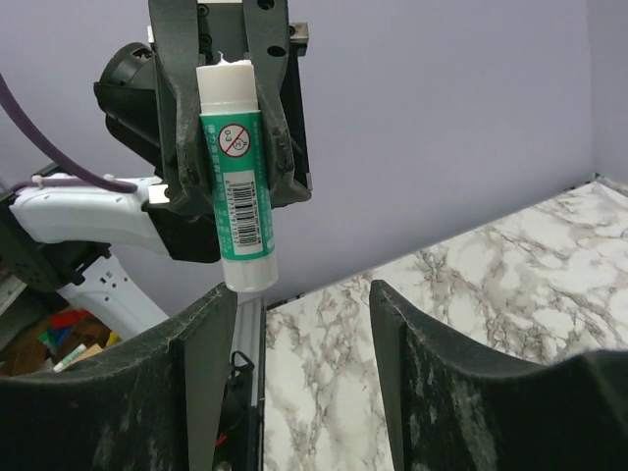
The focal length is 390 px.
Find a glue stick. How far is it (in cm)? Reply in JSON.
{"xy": [230, 107], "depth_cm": 11.2}
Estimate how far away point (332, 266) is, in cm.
84.0
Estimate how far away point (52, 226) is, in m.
0.38
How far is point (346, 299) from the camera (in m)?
0.75
